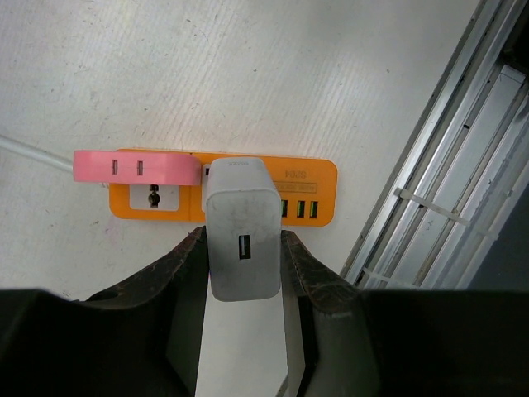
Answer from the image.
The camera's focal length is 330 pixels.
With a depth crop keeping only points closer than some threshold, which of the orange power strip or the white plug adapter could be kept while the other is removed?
the white plug adapter

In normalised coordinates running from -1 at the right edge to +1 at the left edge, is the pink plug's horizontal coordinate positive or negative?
positive

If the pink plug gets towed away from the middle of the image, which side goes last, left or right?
right

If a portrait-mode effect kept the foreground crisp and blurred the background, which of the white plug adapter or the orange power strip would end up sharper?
the white plug adapter

